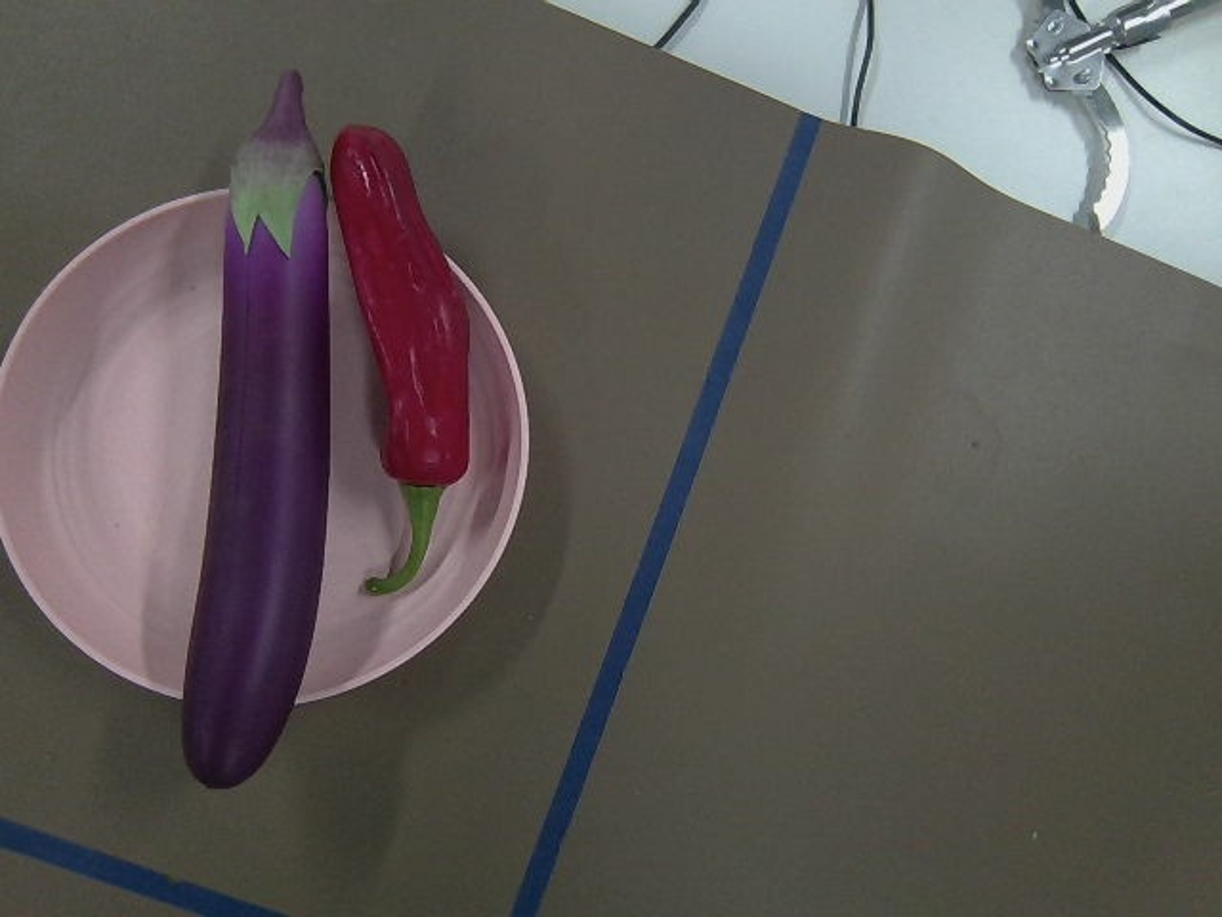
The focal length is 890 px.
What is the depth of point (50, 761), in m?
0.348
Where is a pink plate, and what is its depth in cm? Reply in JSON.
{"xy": [107, 373], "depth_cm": 35.5}
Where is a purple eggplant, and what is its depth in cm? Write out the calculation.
Pixel: (260, 574)
Endpoints: (239, 783), (301, 98)
Span in the image = sqrt((301 - 239)^2 + (783 - 98)^2) = 688 px
Actual span: about 24.7 cm
Distance = focal length * actual span / span in the image = 890 * 24.7 / 688 = 32.0 cm
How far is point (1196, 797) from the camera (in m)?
0.396
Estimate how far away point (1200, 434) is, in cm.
41.1
